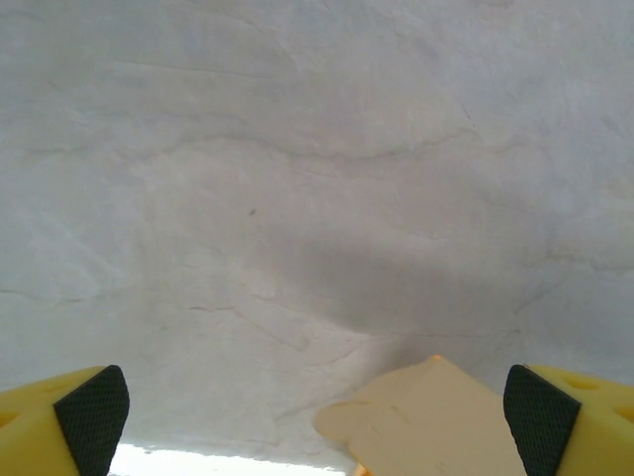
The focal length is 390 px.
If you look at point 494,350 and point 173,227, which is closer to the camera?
point 173,227

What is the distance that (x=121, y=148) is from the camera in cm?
24.3

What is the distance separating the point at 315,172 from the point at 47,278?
18.5 cm

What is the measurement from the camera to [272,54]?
279 mm

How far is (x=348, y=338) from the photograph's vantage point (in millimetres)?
295

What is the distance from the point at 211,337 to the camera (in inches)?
10.22

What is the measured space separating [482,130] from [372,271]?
0.547ft

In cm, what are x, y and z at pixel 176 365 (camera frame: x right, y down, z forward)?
(-8.7, 8.2, 25.1)

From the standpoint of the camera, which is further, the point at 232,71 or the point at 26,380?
the point at 232,71

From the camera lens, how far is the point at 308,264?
285mm

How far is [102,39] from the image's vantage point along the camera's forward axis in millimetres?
240

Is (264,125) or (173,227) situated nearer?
(173,227)

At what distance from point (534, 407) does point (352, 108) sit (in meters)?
0.259

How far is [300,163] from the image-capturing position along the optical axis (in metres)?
0.284

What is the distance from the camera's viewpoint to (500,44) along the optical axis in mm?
355

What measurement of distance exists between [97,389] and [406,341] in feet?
0.873

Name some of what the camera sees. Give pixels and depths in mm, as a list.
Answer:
- table (297, 149): 284 mm

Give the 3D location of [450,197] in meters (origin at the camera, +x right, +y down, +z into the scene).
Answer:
(0.118, -0.035, 0.331)
